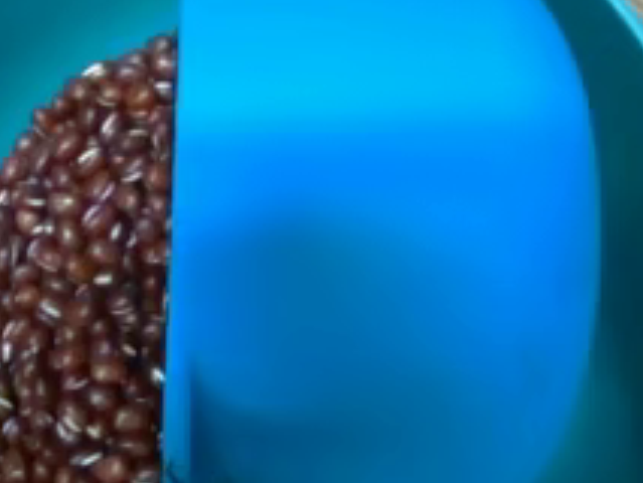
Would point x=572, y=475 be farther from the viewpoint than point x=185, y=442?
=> Yes.
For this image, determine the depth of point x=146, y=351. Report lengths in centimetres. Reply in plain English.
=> Looking through the camera, point x=146, y=351 is about 21.2 cm away.
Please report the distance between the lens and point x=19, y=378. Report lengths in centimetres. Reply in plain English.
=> The depth of point x=19, y=378 is 21.0 cm.
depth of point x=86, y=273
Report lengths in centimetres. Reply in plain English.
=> Point x=86, y=273 sits 21.1 cm from the camera.
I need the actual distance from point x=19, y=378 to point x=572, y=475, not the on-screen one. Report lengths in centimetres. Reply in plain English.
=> Point x=19, y=378 and point x=572, y=475 sit about 11.5 cm from each other.
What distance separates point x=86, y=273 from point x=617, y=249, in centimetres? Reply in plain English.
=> The Euclidean distance from point x=86, y=273 to point x=617, y=249 measures 10.8 cm.
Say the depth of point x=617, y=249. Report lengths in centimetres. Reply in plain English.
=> Along the camera's viewing axis, point x=617, y=249 is 19.1 cm out.
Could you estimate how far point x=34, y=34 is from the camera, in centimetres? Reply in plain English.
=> The distance from the camera to point x=34, y=34 is 20.9 cm.
